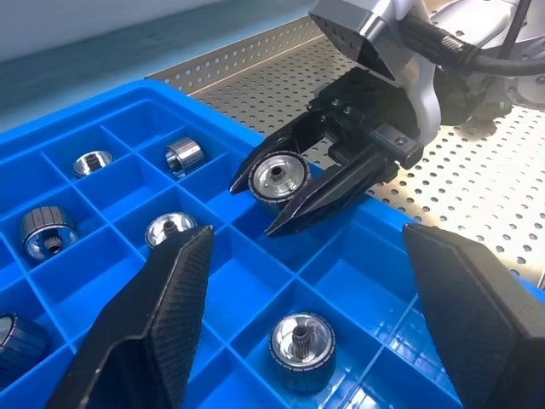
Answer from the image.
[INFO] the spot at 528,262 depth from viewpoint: 238 mm
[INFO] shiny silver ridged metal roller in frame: Yes
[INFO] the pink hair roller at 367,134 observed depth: Not in the image
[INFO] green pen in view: No
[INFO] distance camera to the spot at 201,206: 228 mm
